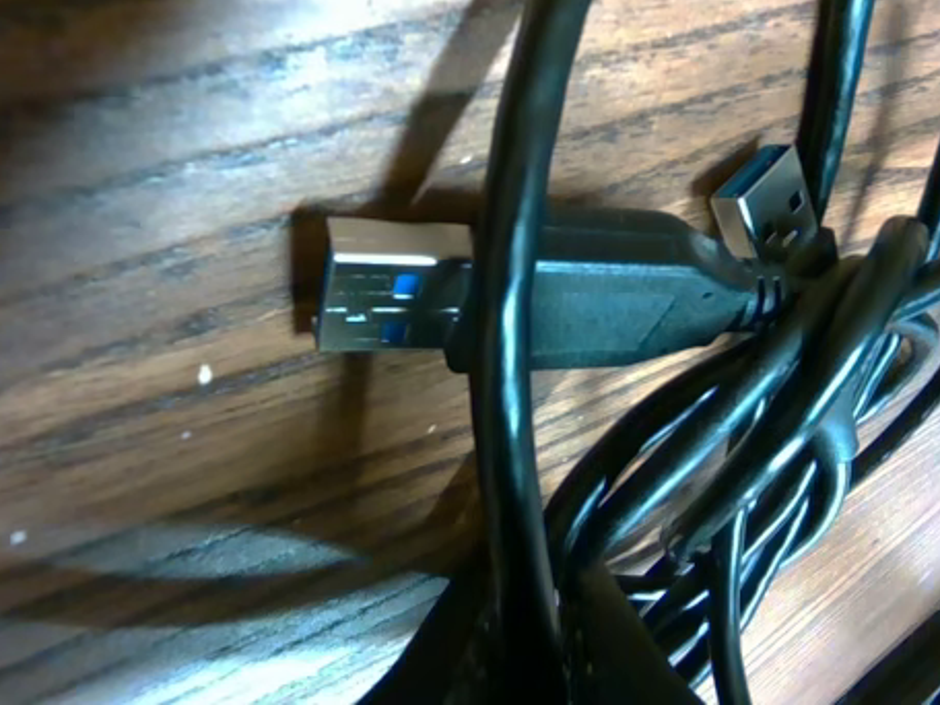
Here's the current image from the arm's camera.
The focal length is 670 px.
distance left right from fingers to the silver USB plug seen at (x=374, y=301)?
Left 1.3cm.
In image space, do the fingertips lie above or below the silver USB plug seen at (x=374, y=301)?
Below.
